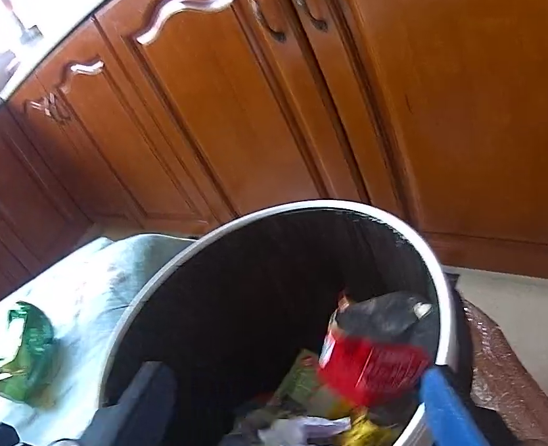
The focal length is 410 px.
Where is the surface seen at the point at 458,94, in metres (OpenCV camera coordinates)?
(0.234, -0.170, 0.464)

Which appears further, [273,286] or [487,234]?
[487,234]

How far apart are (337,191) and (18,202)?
49.12 inches

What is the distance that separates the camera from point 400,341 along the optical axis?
0.179 m

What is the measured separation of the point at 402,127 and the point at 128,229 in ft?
3.627

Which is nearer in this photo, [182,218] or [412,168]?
[412,168]

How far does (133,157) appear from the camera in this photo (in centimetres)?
102.0

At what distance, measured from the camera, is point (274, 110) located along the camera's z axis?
658 mm

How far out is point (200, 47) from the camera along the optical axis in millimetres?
640

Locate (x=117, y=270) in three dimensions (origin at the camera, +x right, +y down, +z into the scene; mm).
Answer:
(-140, 40, 342)

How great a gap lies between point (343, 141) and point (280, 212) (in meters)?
0.415

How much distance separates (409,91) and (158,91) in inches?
19.91

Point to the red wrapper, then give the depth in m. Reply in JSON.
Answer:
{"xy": [370, 361], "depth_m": 0.179}

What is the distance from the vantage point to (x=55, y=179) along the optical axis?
1435mm

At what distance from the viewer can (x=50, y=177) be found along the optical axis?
1.415 metres

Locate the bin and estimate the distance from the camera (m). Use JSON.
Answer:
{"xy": [417, 262], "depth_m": 0.187}

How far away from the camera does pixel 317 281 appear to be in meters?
0.272

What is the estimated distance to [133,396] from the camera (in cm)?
8.6
